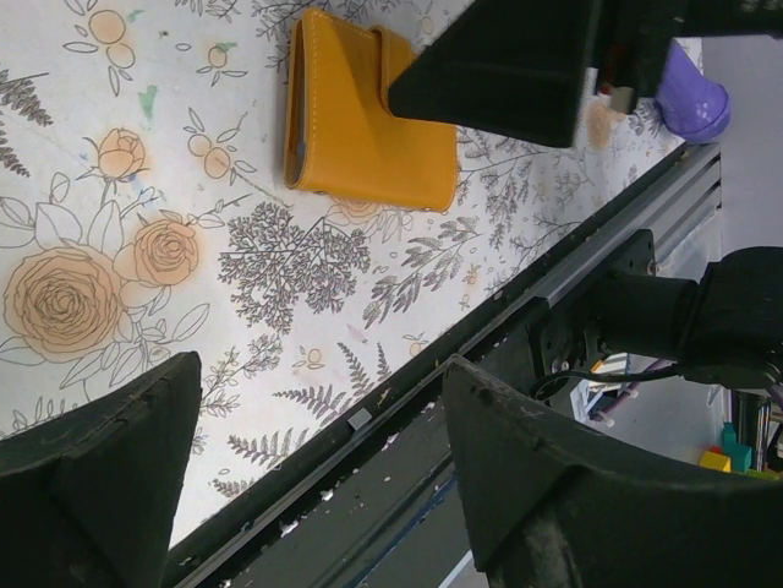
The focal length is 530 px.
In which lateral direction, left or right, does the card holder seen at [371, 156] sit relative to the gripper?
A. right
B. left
A. right

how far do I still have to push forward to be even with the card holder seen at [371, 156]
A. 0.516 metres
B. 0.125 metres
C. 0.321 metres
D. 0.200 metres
B. 0.125 metres

